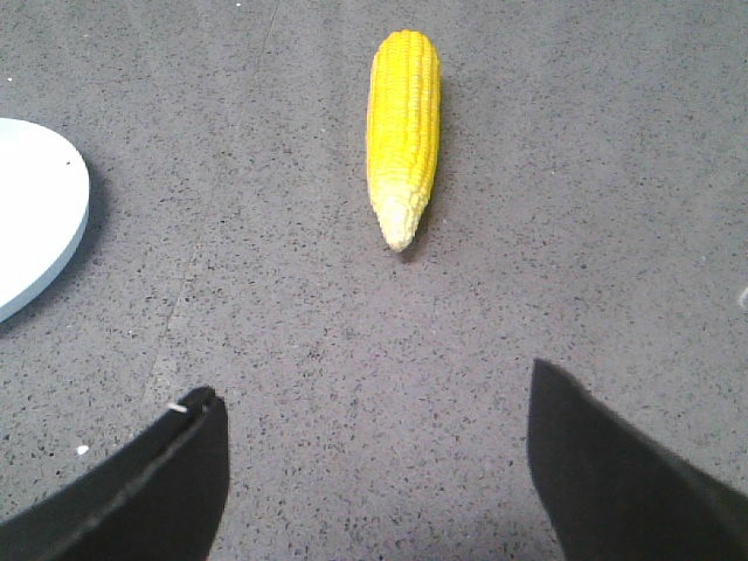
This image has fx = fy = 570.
Q: to reach the corn located at x=404, y=130 the gripper should move how much each direction in its frame
Round it.
A: Right: 2 cm, then up: 3 cm, then forward: 26 cm
Q: Relative to my gripper, is the plate located at x=48, y=221 on the left or the right?
A: Left
Q: Tell me how far into the scene the plate located at x=48, y=221 sits, measured from the camera. Round it.
A: 36 cm
